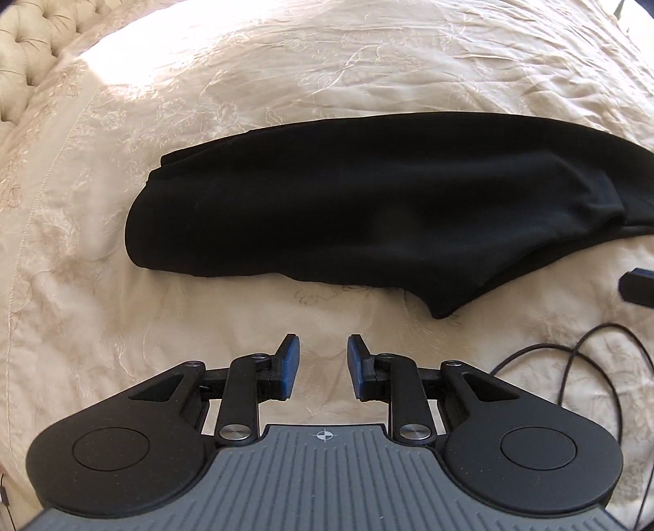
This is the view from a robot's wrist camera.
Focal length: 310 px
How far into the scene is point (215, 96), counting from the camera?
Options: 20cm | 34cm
34cm
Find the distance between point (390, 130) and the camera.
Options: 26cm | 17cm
26cm
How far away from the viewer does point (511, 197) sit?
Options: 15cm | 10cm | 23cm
23cm
